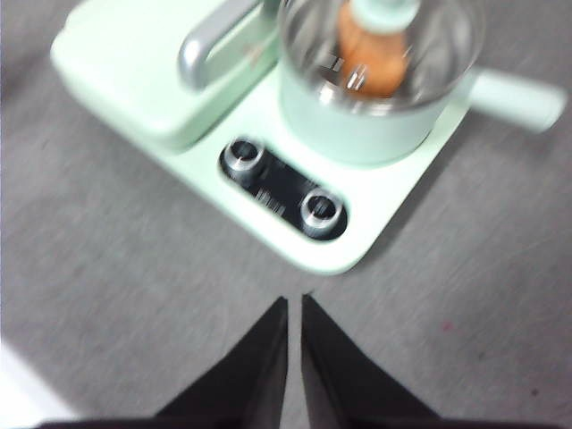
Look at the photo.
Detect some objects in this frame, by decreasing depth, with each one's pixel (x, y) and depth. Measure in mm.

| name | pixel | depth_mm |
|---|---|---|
| mint green toy stove | [231, 140] | 355 |
| mint green toy pot | [445, 37] | 340 |
| orange toy food | [384, 58] | 312 |

